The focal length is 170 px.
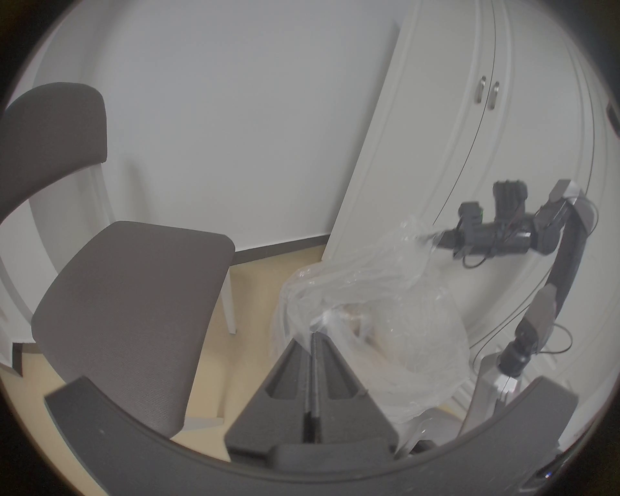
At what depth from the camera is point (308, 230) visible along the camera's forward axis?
1060 mm

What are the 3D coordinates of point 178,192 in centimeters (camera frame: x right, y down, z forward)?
(-48.7, -20.9, 49.8)

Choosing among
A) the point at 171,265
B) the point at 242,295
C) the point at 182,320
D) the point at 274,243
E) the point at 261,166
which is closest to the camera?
the point at 182,320

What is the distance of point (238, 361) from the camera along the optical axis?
1.639ft

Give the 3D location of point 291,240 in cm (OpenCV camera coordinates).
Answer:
(-11.3, -5.4, 102.4)

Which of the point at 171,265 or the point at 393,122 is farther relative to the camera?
the point at 393,122

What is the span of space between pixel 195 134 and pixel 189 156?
7.8 centimetres

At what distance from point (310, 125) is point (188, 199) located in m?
0.602

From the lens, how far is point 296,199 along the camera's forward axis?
861 millimetres

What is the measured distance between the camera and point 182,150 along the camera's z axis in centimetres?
42.6

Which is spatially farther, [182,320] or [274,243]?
[274,243]

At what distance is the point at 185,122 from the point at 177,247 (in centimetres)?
44.0

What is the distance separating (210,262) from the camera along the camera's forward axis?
28.2cm

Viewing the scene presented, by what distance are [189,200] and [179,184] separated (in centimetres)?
7.3

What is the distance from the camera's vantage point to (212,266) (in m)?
0.279

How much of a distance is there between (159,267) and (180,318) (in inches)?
4.84

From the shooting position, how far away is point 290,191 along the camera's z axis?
807 millimetres

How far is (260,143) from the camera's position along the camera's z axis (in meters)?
0.578

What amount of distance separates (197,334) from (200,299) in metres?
0.057

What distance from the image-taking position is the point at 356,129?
78.1 centimetres

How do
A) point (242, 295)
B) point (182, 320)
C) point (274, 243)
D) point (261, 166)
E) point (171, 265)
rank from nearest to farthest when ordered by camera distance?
point (182, 320), point (171, 265), point (261, 166), point (242, 295), point (274, 243)

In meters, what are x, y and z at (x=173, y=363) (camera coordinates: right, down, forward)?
(-0.155, 0.130, 0.131)

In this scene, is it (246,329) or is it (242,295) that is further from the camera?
(242,295)
